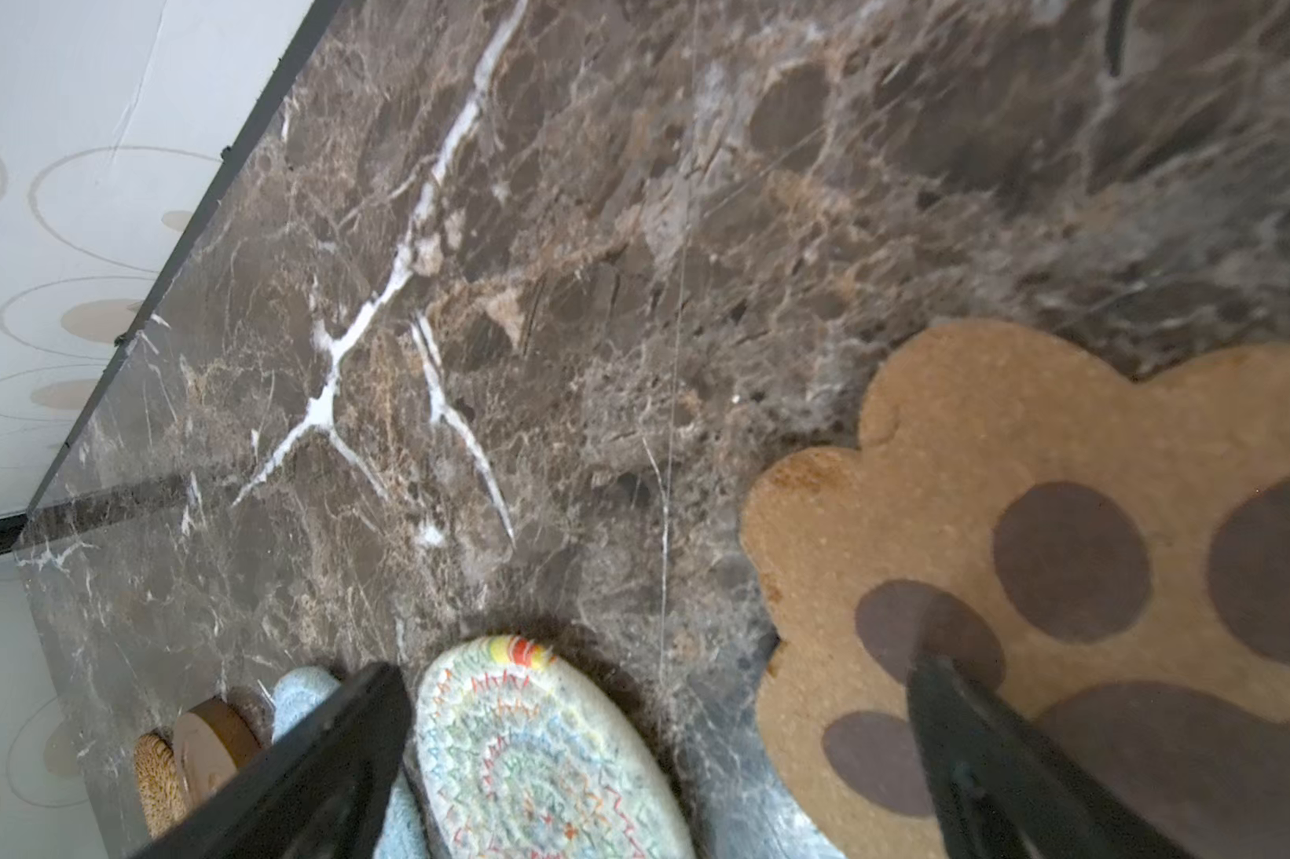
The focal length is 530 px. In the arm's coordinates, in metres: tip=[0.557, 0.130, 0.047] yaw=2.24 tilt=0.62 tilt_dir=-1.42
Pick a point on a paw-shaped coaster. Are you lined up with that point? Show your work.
Paw-shaped coaster: pixel (1145, 549)
Spot straight below the gripper: (729, 597)
Gap right in the picture ≈ 0.068 m
Gap up in the picture ≈ 0.030 m
Picture right, in the arm's axes = (cos(yaw), sin(yaw)) = (cos(2.24), sin(2.24)) = (-0.620, 0.784)
Picture up, in the arm's axes = (-sin(yaw), cos(yaw)) = (-0.784, -0.620)
Move = gap right × picture right + gap up × picture up = 0.068 × (-0.620, 0.784) + 0.030 × (-0.784, -0.620) = (-0.066, 0.035) m
Target = tip + move = (0.557, 0.130) + (-0.066, 0.035) = (0.491, 0.165) m
Length of the move = √((-0.066)² + 0.035²) = 0.075 m
Lined up (within 0.02 m)? 0.075 ≥ 0.02, so no
